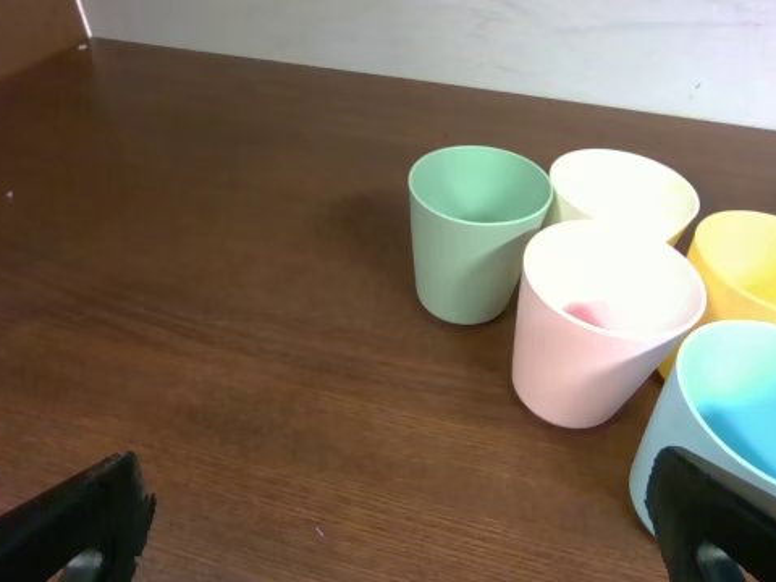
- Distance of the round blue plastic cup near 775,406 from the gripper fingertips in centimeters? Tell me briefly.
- Roughly 20.1cm.
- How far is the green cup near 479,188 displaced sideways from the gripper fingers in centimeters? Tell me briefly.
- Close to 4.4cm to the right.
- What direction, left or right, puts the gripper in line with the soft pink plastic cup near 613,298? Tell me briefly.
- Right, that's it.
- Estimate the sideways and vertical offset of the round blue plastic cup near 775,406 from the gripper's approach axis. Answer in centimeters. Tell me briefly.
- Move 15.7cm to the right and 6.8cm down.
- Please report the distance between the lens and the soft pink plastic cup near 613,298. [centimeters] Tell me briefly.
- The soft pink plastic cup near 613,298 sits about 27.0cm away.
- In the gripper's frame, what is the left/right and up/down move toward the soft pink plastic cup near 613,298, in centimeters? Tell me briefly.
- You'd move 10.8cm to the right and 4.9cm down.
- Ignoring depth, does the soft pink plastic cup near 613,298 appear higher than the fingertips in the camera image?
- Yes.
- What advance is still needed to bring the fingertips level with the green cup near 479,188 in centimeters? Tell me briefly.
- 23.6cm from the fingertips.
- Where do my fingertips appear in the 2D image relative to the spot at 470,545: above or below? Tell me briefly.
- The fingertips appear above the spot at 470,545 in the 2D image.
